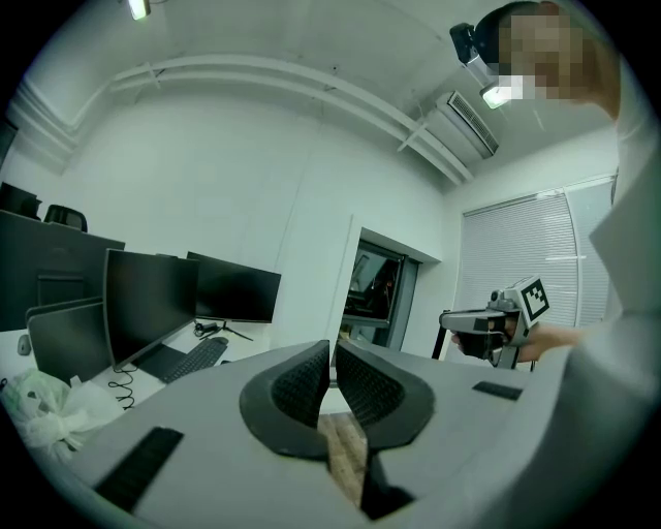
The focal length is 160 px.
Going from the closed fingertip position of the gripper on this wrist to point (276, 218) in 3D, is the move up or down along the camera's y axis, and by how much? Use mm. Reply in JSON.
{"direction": "up", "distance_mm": 401}

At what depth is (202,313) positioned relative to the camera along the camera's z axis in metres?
0.72

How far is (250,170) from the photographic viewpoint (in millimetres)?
1060

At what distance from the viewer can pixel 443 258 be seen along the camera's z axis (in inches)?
68.30

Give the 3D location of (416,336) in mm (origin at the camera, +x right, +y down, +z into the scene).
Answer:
(1105, 936, 1771)

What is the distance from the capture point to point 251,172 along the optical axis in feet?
3.48

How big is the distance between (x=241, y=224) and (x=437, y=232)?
84.50 inches

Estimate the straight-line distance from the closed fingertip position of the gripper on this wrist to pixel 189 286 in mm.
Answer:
819

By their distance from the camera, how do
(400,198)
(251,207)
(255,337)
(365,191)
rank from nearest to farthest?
(255,337) → (251,207) → (365,191) → (400,198)

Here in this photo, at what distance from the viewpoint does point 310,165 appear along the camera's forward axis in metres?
1.23

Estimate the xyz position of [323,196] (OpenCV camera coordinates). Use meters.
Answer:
(-0.065, -0.570, 1.251)

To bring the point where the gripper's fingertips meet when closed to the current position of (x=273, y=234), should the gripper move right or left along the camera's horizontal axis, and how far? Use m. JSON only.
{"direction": "left", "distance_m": 0.442}

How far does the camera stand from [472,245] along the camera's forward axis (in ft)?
4.70

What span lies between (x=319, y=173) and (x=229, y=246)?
0.95 m

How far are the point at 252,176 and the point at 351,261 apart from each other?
1.07 meters

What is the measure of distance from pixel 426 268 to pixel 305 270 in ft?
5.52

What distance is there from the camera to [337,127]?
4.412ft

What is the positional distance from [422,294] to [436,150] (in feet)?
5.96

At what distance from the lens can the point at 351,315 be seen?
1616mm

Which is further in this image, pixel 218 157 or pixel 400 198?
pixel 400 198

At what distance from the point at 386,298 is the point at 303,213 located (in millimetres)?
1388

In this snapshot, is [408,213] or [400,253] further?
[400,253]

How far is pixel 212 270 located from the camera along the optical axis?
76.0 centimetres

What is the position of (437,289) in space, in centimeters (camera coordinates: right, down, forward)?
(131.9, 31.9, 171.4)

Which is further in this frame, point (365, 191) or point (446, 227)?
point (446, 227)

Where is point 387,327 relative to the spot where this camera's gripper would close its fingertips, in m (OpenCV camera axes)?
(0.664, 0.697, 1.619)

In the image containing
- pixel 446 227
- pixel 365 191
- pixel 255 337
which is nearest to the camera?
pixel 255 337
